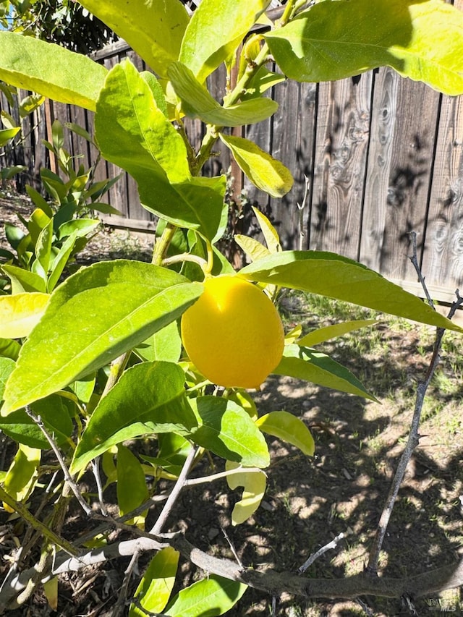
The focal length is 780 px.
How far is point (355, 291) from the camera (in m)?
0.43
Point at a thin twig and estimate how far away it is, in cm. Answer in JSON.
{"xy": [60, 461], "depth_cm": 57.4}
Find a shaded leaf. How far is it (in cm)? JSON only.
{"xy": [137, 409], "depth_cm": 51.7}
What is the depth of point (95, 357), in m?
0.38
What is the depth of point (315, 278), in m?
0.43
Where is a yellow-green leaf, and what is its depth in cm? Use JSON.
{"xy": [333, 331], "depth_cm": 67.7}
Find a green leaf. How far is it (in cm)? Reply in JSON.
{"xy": [154, 154], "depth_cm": 44.0}
